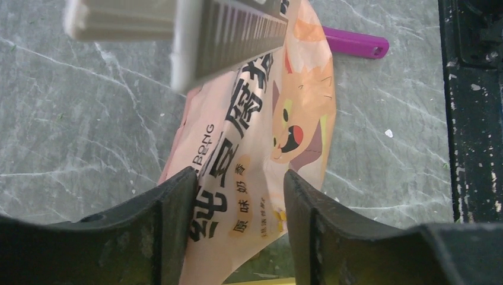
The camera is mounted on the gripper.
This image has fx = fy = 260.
Give the horizontal offset in the image from the fingertips to the pink-beige printed plastic bag at (254, 133). (in millimetres)
right: 8mm
How far ahead of your fingertips is the pink-beige printed plastic bag at (254, 133), counting only the way the gripper faces, in millimetres?
17mm
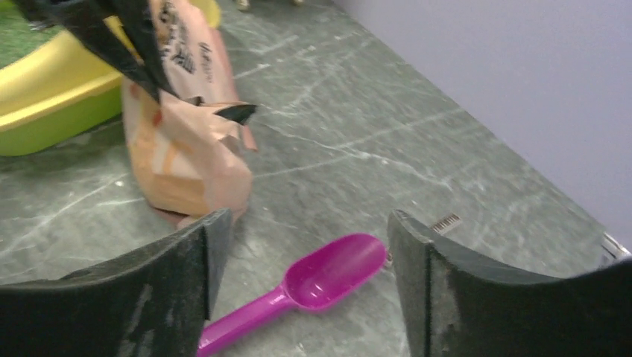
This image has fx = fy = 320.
Give the horizontal offset in the image from the fingertips to the litter box at (59, 85).
A. left: 255mm
B. right: 255mm
A
How far ahead of your fingertips is the litter box at (59, 85), counting only the way the gripper faces?
A. 191mm
B. 407mm
A
